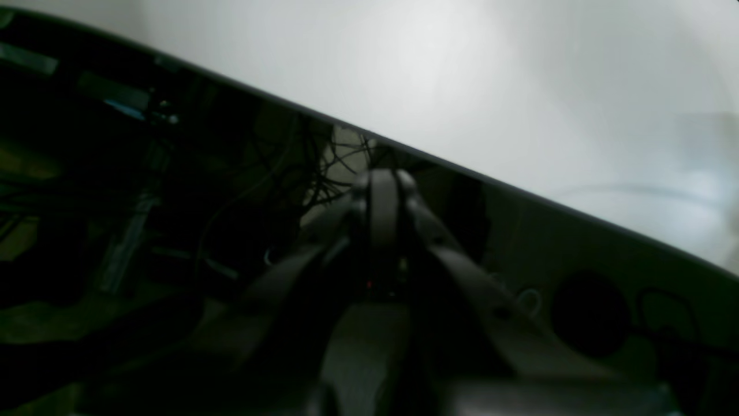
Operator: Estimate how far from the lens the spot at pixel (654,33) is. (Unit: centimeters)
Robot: 17 cm.
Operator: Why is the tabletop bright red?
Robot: The tabletop isn't red; it's white.
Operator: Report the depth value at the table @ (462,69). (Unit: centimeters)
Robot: 16 cm.
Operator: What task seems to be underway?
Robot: Unclear, no task is evident
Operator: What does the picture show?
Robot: A dark gripper points toward the edge of a glossy white tabletop, with tangled cables and dim clutter in the shadows below.
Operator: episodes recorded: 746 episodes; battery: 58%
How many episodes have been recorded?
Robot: 746 episodes
